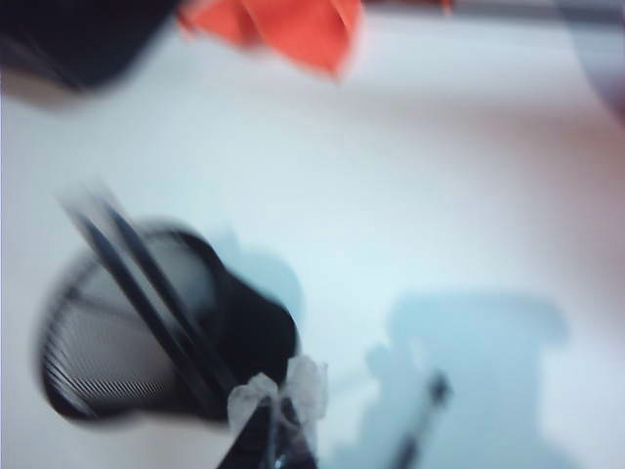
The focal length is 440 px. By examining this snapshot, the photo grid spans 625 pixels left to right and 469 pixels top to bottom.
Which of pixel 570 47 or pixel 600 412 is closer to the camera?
pixel 600 412

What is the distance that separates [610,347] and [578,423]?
0.039m

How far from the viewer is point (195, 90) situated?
0.403 meters

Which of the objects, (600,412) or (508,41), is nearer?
(600,412)

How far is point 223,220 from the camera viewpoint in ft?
1.051

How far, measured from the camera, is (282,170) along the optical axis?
0.324 m

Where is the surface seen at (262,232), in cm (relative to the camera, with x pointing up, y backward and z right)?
(0.1, -30.4, -3.8)

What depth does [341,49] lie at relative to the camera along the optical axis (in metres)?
0.355

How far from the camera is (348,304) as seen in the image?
25.9 cm

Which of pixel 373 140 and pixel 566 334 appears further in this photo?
pixel 373 140

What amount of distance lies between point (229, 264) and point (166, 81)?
0.734 ft

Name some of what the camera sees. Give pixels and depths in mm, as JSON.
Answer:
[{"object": "pen basket", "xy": [99, 362], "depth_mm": 190}]

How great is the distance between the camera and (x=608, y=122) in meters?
0.259

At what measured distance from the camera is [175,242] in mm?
199

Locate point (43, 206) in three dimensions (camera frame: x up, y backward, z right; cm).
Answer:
(2.3, -39.6, -24.4)

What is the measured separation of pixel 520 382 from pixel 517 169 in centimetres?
12.2

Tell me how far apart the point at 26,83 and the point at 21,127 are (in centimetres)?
7.8

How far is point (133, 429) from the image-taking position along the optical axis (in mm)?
269
